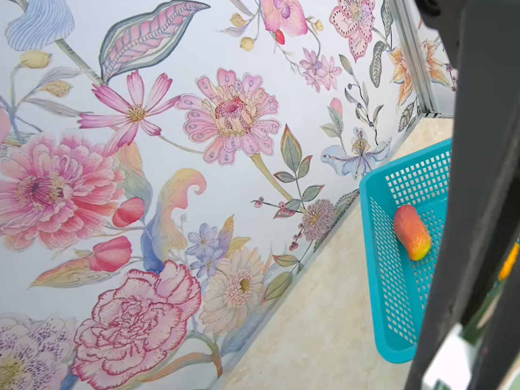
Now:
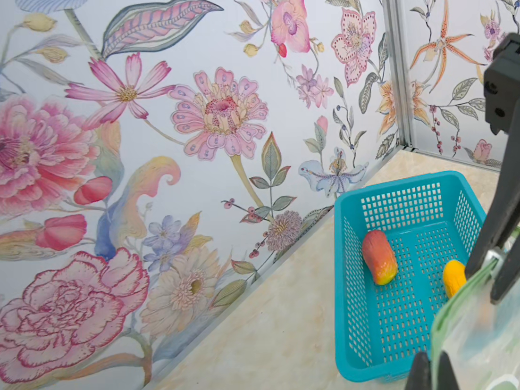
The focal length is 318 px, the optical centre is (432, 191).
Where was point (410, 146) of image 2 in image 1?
[432, 112]
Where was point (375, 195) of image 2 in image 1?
[399, 170]
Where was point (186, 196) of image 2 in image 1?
[216, 202]
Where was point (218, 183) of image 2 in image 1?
[244, 184]
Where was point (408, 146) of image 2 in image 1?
[430, 113]
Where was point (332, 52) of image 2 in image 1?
[332, 28]
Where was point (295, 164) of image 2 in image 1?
[316, 153]
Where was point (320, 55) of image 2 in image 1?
[320, 34]
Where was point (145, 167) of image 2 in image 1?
[171, 181]
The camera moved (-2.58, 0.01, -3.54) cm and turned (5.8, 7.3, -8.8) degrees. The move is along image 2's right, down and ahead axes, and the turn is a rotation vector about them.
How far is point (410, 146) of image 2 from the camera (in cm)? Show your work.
Match in image 1: (432, 112)
Lens distortion: small, but non-square pixels can throw off triangulation
Depth by eye ≈ 103.1 cm
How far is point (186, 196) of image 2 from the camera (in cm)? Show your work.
Match in image 1: (216, 202)
Lens distortion: small
Corrected for the turn = (216, 202) rotated by (-5.8, -7.3, 8.8) degrees = (148, 197)
Shift in x = 148 - 186 = -38 px
Pixels from centre = 148 - 432 = -284 px
Depth = (focal length × move right - pixels from centre × move ahead) / shift = (318 × (-2.58) - (-284) × (-3.54)) / (-38) = (-820.44 - 1005.36) / (-38) = -1825.8 / (-38) = 48.0 cm
